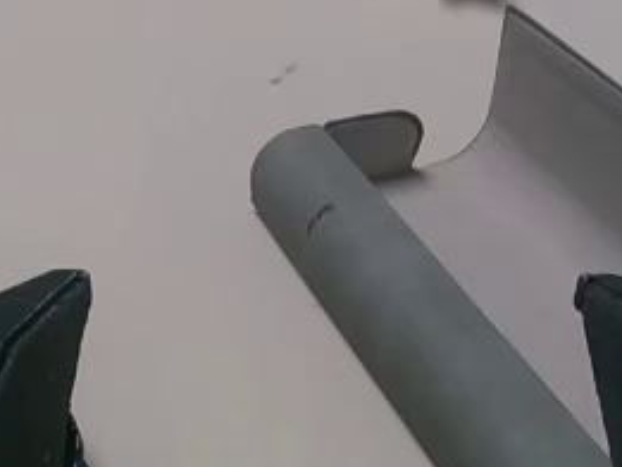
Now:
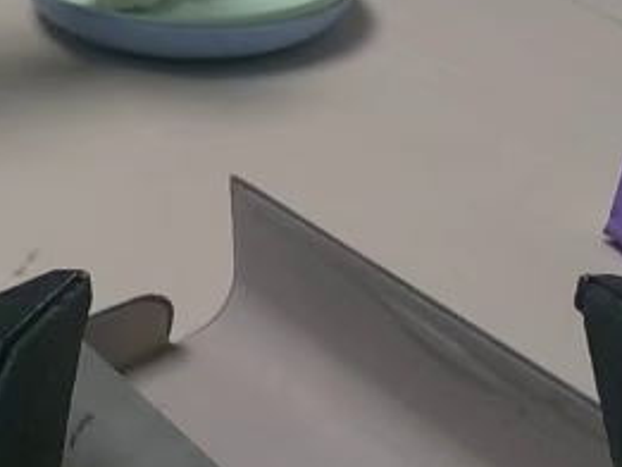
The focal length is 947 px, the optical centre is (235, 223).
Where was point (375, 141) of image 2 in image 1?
out of view
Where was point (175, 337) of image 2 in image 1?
[419, 162]
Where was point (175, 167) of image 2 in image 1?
[440, 9]
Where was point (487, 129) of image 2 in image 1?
out of view
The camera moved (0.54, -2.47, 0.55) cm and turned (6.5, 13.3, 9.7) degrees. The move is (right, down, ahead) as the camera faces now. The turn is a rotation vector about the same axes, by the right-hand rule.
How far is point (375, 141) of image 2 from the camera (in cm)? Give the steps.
Same point in image 1: out of view, so can't triangulate
Depth: about 42.7 cm
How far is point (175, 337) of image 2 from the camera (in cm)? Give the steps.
Same point in image 1: (419, 162)
Lens distortion: small
With the camera's turn undone = (419, 162) rotated by (-6.5, -13.3, -9.7) degrees = (194, 259)
Disparity in y = 259 - 337 = -78 px
Pixels from centre = 259 - 223 = 36 px
Depth = (focal length * move down - pixels from centre * move ahead) / disparity = (947 * (-2.47) - 36 * 0.55) / (-78) = (-2339.09 - 19.8) / (-78) = -2358.89 / (-78) = 30.2 cm
